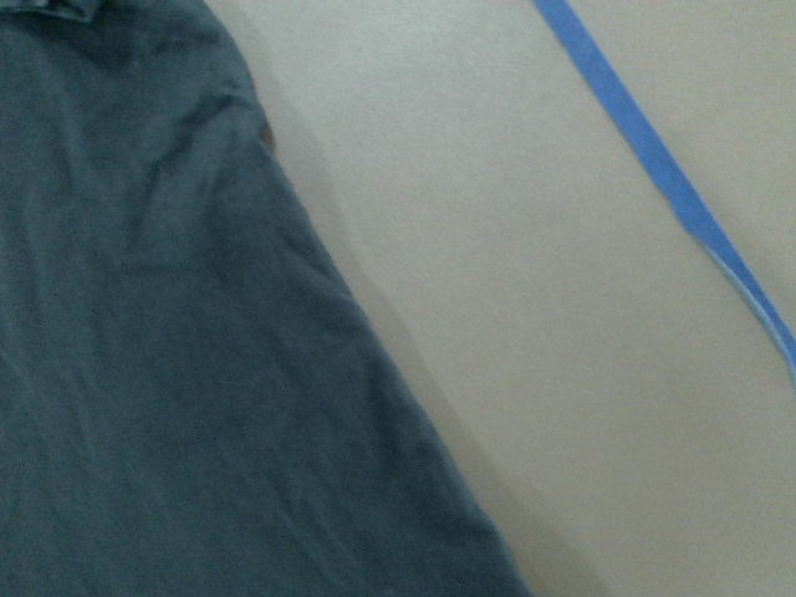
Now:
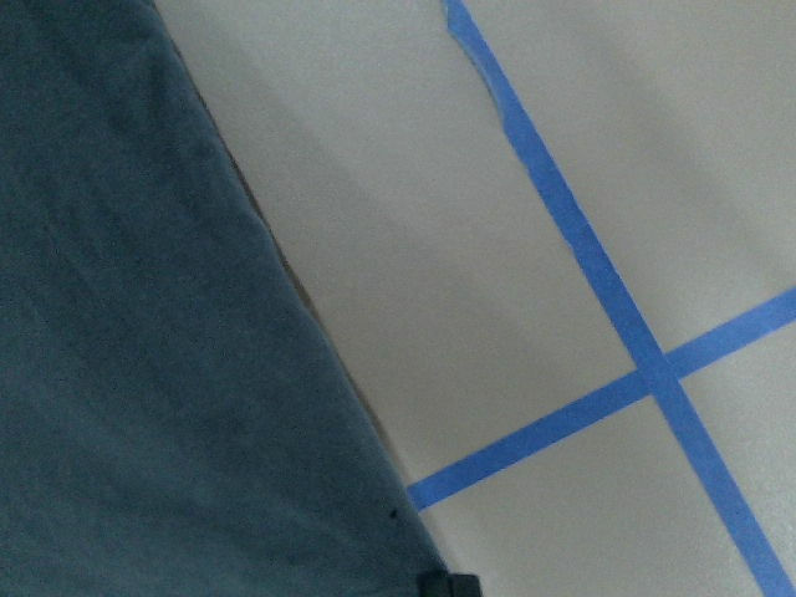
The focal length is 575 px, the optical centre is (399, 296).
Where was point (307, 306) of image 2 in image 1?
out of view
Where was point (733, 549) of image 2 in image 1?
out of view
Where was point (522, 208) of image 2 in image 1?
out of view
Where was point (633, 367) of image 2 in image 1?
out of view
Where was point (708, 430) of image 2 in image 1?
out of view
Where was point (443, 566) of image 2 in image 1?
out of view
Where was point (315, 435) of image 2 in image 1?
out of view
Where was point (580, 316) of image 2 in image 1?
out of view
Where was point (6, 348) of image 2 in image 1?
out of view
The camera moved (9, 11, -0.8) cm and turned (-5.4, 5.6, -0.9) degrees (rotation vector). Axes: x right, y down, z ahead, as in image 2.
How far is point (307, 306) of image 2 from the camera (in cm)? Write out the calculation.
Match in image 1: out of view, so can't triangulate
Estimated depth: about 21.5 cm
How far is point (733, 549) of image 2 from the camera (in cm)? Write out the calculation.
Match in image 1: out of view, so can't triangulate
Estimated depth: about 19.9 cm
